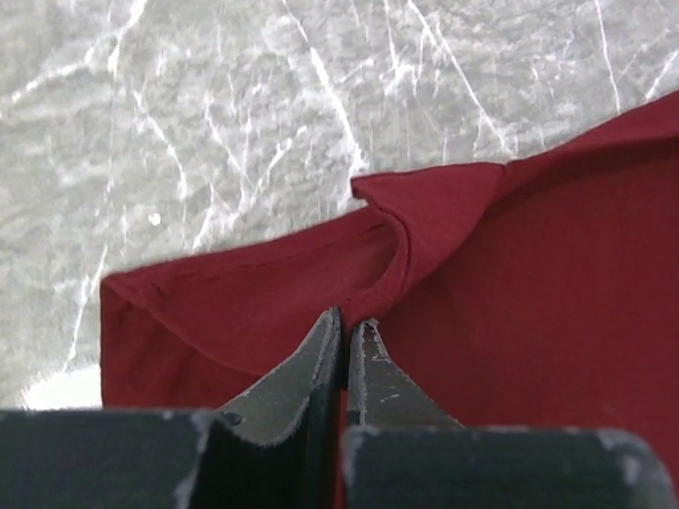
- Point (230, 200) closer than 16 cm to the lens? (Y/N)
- N
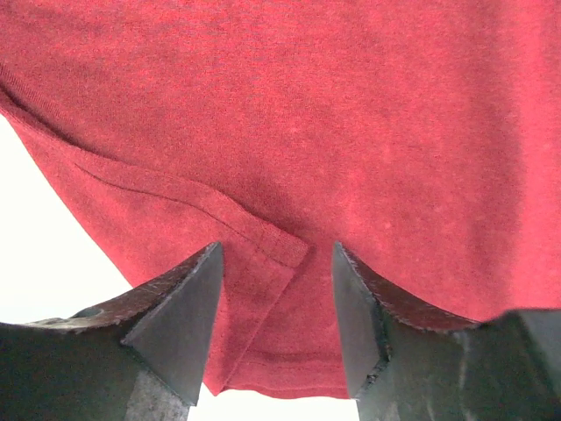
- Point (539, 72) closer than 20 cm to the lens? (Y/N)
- Y
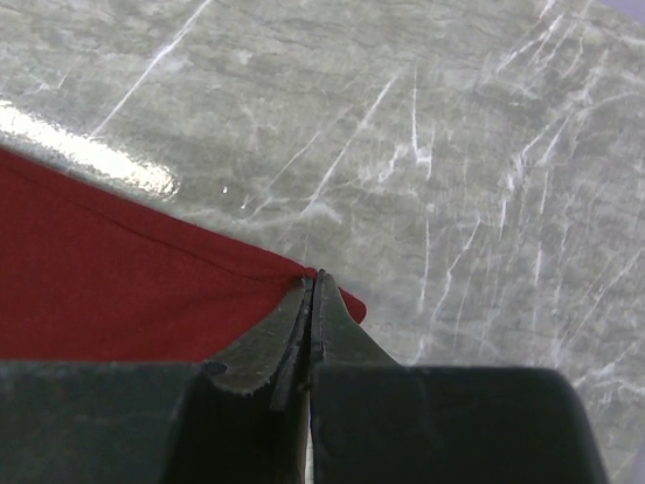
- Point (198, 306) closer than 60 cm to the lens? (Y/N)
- Y
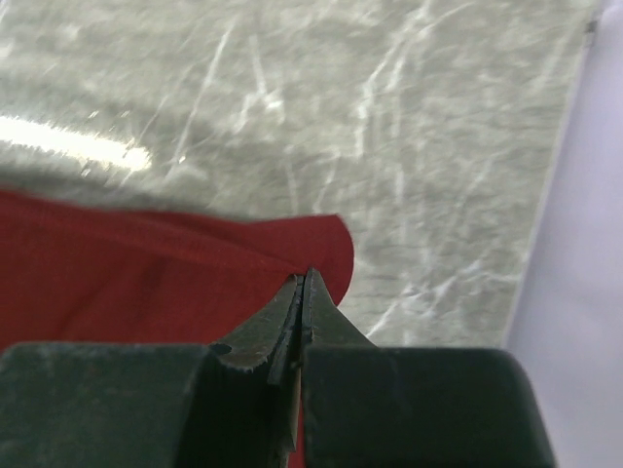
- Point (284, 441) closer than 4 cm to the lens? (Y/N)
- N
